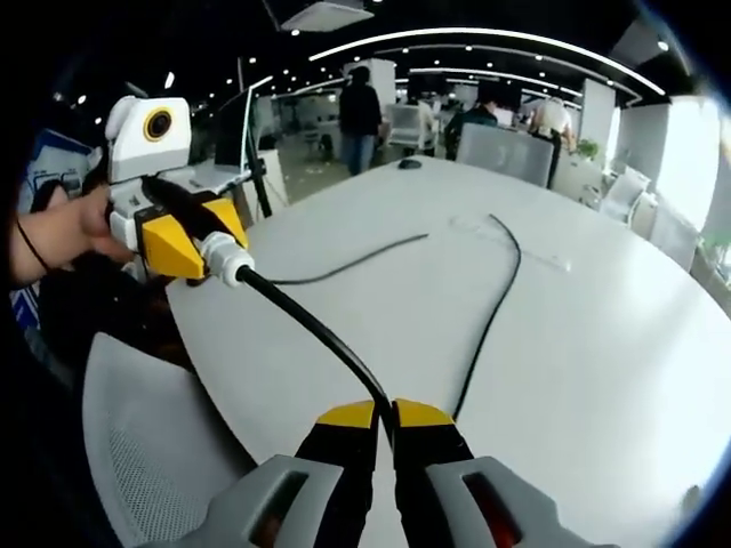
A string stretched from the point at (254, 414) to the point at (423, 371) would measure 21.7 centimetres.
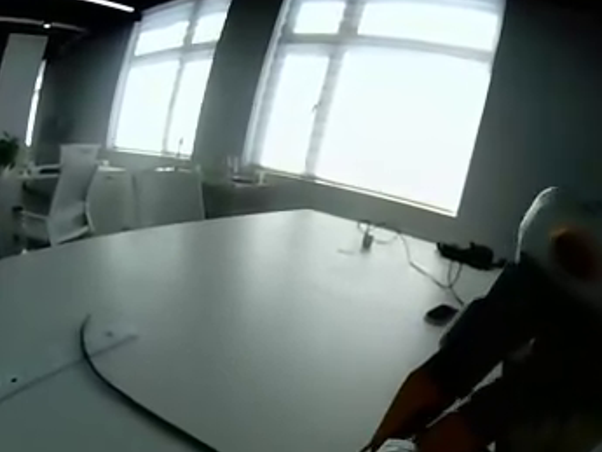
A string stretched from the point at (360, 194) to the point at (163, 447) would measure 231.6 centimetres.
